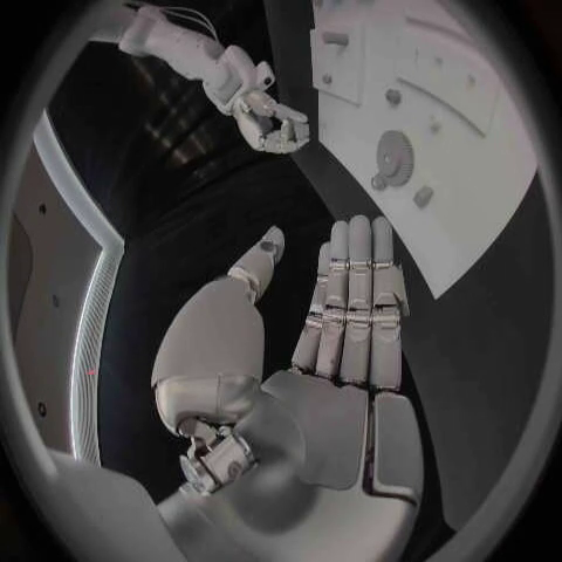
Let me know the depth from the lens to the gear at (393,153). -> Roughly 156 millimeters from the viewpoint.
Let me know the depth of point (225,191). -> Roughly 1316 millimeters from the viewpoint.
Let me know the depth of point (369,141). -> Roughly 204 millimeters from the viewpoint.
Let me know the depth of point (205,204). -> Roughly 1253 millimeters from the viewpoint.
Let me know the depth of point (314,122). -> Roughly 361 millimeters from the viewpoint.
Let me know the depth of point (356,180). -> Roughly 298 millimeters from the viewpoint.
